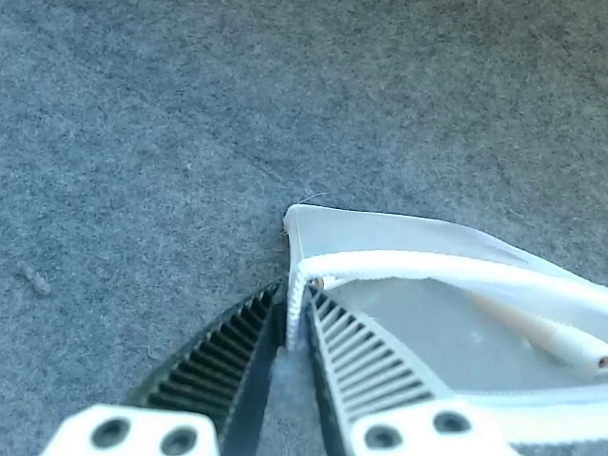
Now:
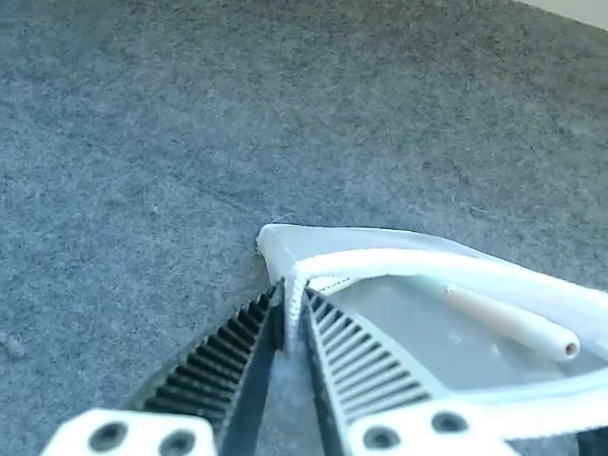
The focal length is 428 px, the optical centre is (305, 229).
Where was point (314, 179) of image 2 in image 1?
[353, 157]
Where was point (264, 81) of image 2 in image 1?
[314, 43]
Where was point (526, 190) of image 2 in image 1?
[567, 199]
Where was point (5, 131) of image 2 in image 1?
[42, 61]
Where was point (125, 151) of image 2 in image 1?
[164, 100]
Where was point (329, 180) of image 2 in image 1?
[367, 161]
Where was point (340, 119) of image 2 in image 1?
[388, 96]
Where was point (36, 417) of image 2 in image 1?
[57, 353]
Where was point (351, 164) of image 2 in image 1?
[393, 147]
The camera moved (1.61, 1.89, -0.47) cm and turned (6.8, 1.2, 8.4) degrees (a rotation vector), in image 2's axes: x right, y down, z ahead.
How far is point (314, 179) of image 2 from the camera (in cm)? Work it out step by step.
Same point in image 1: (353, 157)
Lens distortion: small
Without the rotation = (353, 157) rotated by (-6.8, -1.2, -8.4) degrees = (336, 203)
Shift in y = 203 - 179 = 24 px
Pixels from centre = 203 - 229 = -26 px
Depth = (focal length * move down - pixels from centre * move ahead) / shift = (428 * 1.89 - (-26) * (-0.47)) / 24 = (808.92 - 12.22) / 24 = 796.7 / 24 = 33.2 cm
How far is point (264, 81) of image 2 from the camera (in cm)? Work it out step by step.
Same point in image 1: (314, 43)
Lens distortion: small
Without the rotation = (314, 43) rotated by (-6.8, -1.2, -8.4) degrees = (282, 102)
Shift in y = 102 - 81 = 21 px
Pixels from centre = 102 - 229 = -127 px
Depth = (focal length * move down - pixels from centre * move ahead) / shift = (428 * 1.89 - (-127) * (-0.47)) / 21 = (808.92 - 59.69) / 21 = 749.23 / 21 = 35.7 cm
